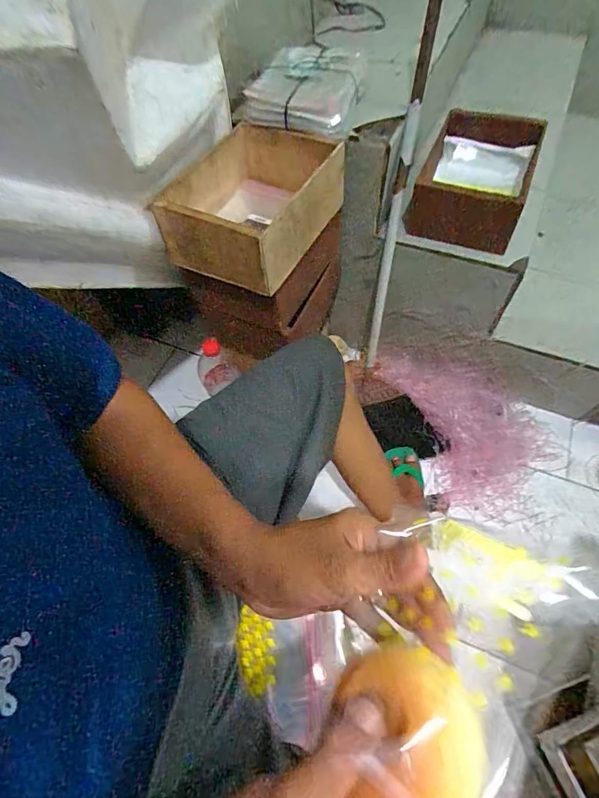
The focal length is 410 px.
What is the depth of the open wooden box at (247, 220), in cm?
66.0
